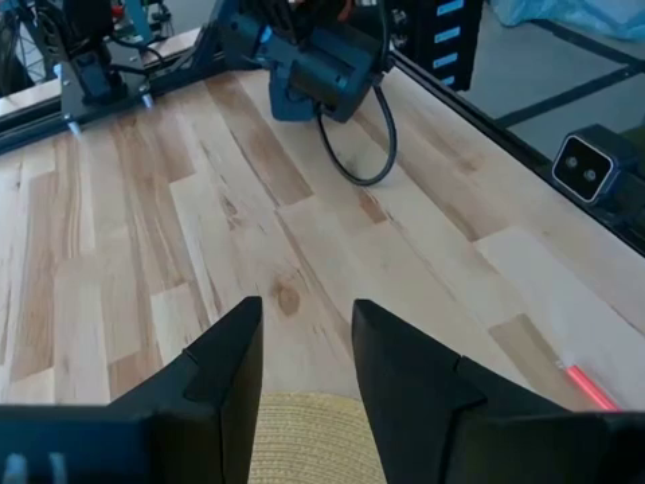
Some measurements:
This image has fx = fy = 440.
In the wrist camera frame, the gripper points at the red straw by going down.
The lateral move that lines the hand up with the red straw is 0.189m right.
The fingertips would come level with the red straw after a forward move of 0.133m.
